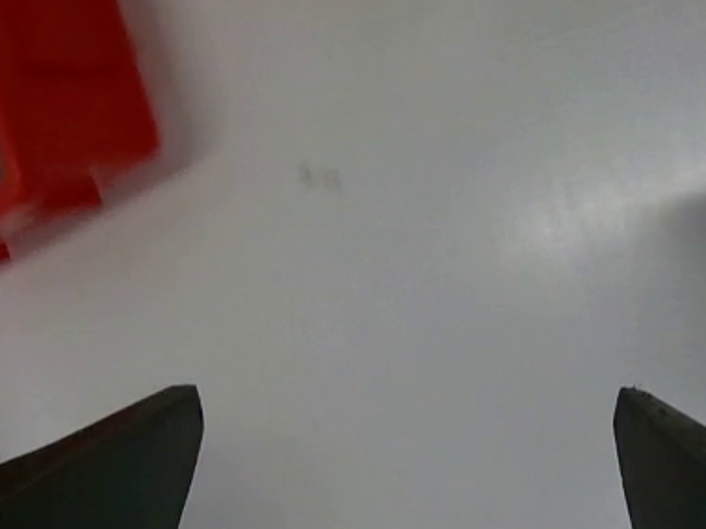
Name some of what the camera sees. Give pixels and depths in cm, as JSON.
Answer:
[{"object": "bin", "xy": [26, 60], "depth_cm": 32.4}]

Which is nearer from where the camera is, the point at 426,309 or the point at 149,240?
the point at 426,309

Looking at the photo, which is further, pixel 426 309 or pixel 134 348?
pixel 134 348

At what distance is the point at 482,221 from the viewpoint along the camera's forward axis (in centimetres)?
24.9

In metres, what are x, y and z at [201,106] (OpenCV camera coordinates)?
(-0.069, -0.072, 0.350)

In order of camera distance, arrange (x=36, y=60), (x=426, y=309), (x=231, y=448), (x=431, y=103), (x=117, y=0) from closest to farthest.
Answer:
1. (x=431, y=103)
2. (x=426, y=309)
3. (x=36, y=60)
4. (x=117, y=0)
5. (x=231, y=448)

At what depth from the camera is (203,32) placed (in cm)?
33.8

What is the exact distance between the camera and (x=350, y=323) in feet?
1.010

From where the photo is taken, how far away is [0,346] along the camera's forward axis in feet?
1.983

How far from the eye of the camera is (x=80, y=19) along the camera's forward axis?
0.347 meters

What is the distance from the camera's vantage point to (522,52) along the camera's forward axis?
0.226 metres

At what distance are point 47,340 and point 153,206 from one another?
19.4cm

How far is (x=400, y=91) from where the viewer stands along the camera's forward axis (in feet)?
0.866

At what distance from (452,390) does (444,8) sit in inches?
5.37

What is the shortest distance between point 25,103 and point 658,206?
9.98 inches

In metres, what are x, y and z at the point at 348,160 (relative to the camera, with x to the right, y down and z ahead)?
(-0.001, -0.040, 0.290)

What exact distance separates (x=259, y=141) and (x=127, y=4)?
0.338 feet

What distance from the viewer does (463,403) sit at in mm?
272
